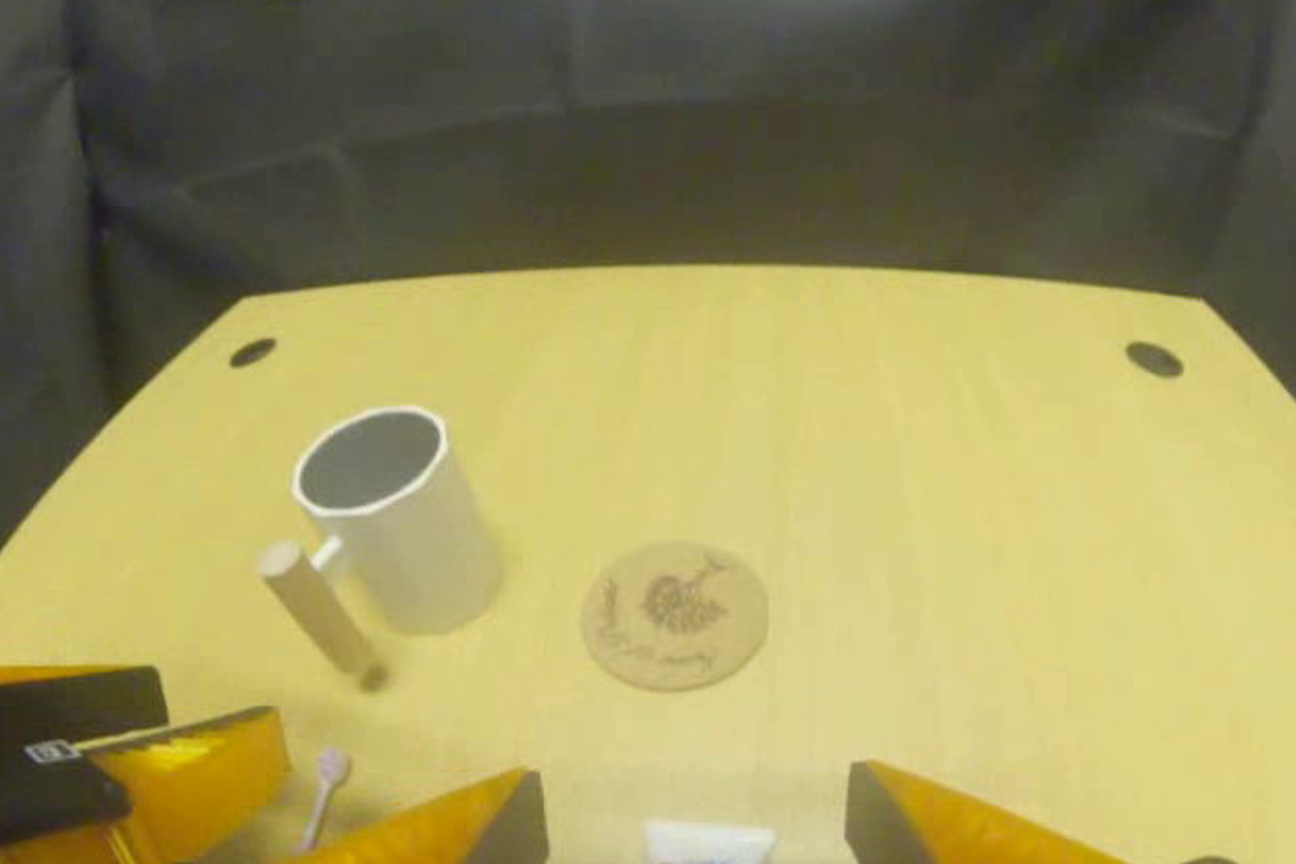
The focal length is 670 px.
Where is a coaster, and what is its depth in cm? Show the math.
Location: (676, 598)
Endpoints: (582, 617), (767, 617)
Span in pixels = 767 - 582 = 185 px
Actual span ~ 8.9 cm
Depth = focal length * actual span / span in pixels = 670 * 8.9 / 185 = 32.2 cm
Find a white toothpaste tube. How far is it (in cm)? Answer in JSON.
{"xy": [705, 858], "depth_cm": 21.2}
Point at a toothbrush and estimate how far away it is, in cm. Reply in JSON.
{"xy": [334, 760], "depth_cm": 24.1}
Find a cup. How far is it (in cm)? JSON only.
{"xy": [390, 459], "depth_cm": 30.6}
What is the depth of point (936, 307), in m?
0.559
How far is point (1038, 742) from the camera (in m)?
0.248
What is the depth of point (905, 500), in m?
0.378
